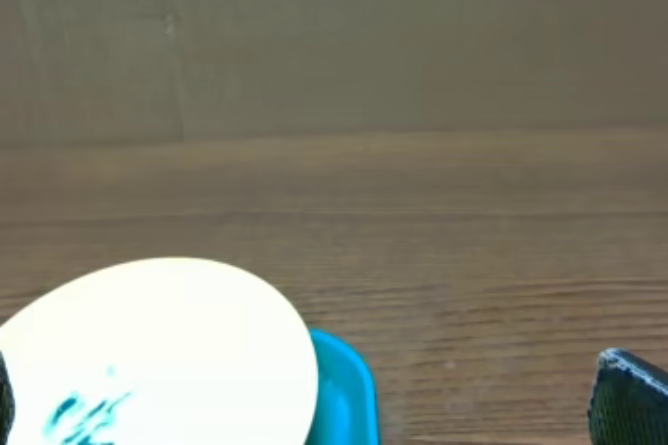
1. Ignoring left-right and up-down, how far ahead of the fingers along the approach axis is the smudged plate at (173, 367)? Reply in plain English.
The gripper's remaining advance to be level with the smudged plate at (173, 367) is 179 millimetres.
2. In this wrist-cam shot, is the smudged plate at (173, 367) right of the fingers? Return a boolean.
false
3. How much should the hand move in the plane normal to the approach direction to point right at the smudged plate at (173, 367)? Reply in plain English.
Aligning the claw with the smudged plate at (173, 367) in the gripper's own frame takes 69 millimetres to the left and 167 millimetres down.
